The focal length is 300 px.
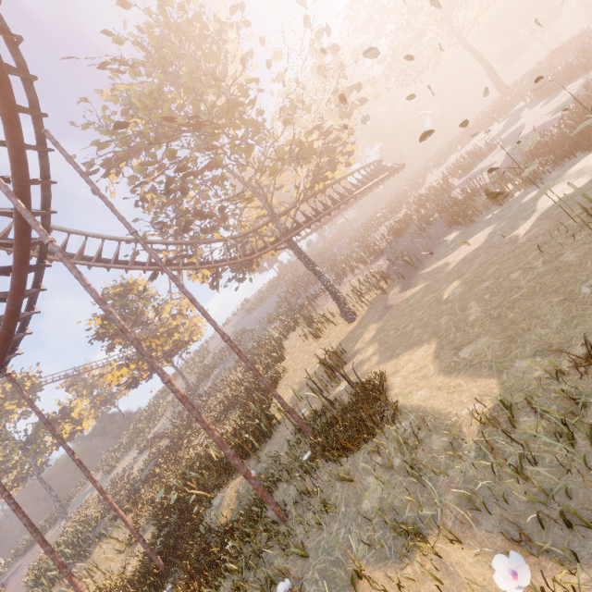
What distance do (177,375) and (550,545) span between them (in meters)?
64.7

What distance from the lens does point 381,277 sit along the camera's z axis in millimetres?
18406

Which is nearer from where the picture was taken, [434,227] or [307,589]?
[307,589]

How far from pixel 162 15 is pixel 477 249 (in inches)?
691

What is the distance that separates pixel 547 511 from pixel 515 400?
1.61 meters

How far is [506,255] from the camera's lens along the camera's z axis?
8.84 m

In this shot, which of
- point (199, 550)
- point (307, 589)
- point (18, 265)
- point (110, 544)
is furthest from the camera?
point (110, 544)

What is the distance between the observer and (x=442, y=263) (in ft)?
47.5

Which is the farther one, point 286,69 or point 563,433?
point 286,69

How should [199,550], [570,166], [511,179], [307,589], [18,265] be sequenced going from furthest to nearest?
[511,179]
[570,166]
[199,550]
[18,265]
[307,589]

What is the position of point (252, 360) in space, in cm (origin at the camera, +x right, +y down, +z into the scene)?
(-436, 638, 2939)

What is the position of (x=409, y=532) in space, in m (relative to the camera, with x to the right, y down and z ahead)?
(1.42, 2.96, 3.70)

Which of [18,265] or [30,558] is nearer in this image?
[18,265]

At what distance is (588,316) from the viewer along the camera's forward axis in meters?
4.65

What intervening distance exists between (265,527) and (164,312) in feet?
105

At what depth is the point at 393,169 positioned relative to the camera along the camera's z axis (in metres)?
23.5

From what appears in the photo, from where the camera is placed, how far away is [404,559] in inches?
148

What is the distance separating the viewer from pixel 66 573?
845 cm

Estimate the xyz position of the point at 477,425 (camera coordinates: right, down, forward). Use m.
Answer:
(2.74, 1.96, 4.46)

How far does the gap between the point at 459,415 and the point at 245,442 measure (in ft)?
35.7

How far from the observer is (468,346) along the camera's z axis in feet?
21.2

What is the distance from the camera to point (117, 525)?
1992 centimetres

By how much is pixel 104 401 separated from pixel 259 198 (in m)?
50.6
